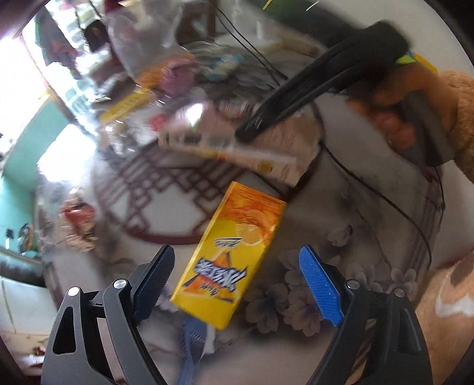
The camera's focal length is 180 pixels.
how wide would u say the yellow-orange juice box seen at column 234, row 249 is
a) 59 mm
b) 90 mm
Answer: a
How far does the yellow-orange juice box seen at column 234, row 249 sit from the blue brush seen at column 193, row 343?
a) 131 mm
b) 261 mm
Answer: a
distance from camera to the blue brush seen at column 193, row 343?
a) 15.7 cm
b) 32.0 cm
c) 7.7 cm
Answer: a
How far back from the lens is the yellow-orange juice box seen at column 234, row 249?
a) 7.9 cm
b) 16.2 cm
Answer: b
